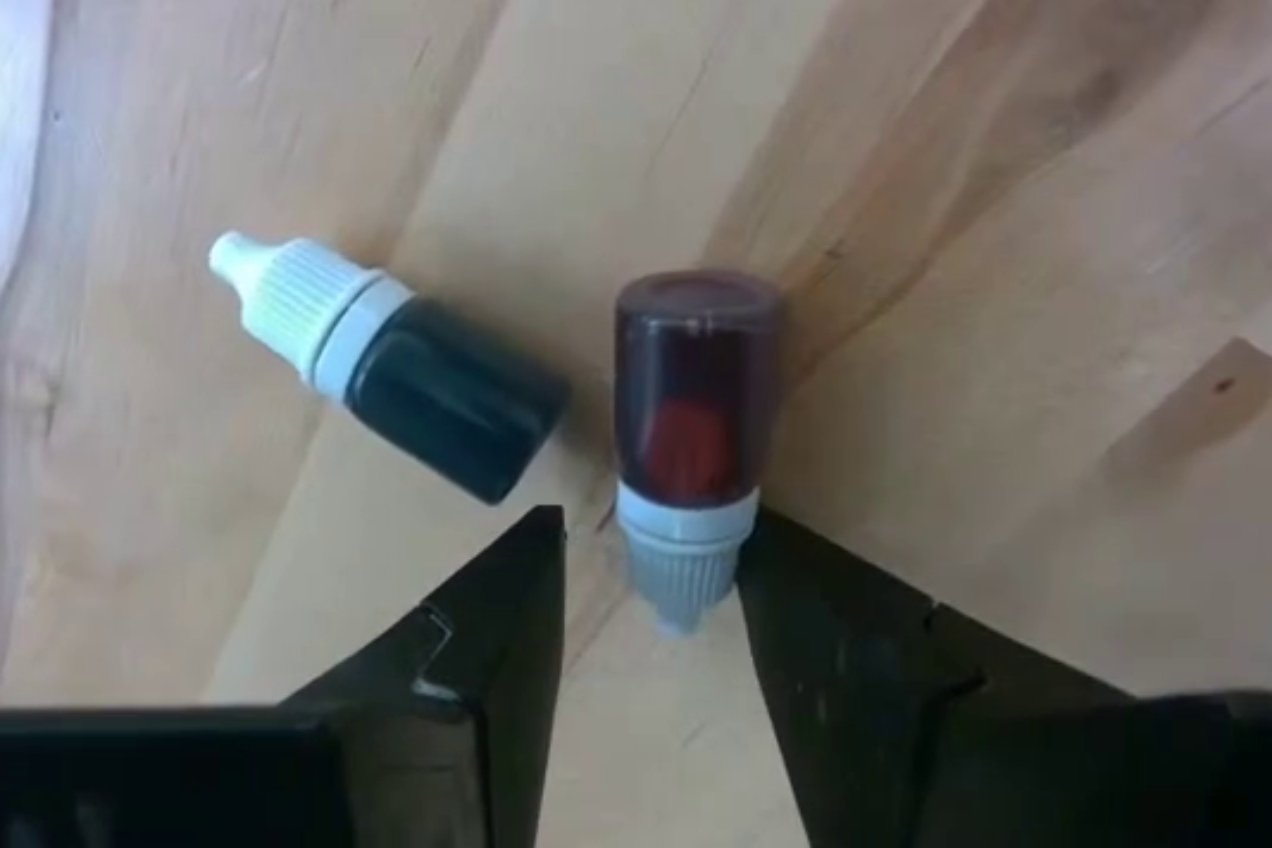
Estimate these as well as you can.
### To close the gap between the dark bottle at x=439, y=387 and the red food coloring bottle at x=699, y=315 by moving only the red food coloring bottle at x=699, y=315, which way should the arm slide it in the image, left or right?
left

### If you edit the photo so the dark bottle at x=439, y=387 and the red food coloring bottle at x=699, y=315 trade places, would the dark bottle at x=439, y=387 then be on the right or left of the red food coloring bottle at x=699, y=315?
right

